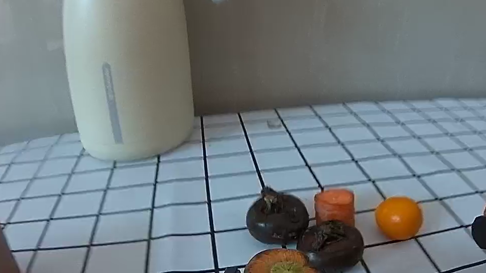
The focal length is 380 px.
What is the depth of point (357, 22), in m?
0.477
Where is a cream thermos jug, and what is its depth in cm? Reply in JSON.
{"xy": [129, 39], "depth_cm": 31.2}
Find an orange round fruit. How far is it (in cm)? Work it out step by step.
Position in the image: (398, 217)
Endpoints: (374, 218), (423, 218)
Size in pixels = 423 − 374 = 49 px
Real size ≈ 3.5 cm
Depth = focal length × real size ÷ size in pixels = 380 × 3.5 ÷ 49 = 27.1 cm
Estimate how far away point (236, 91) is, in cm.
49.4
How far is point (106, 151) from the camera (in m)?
0.360
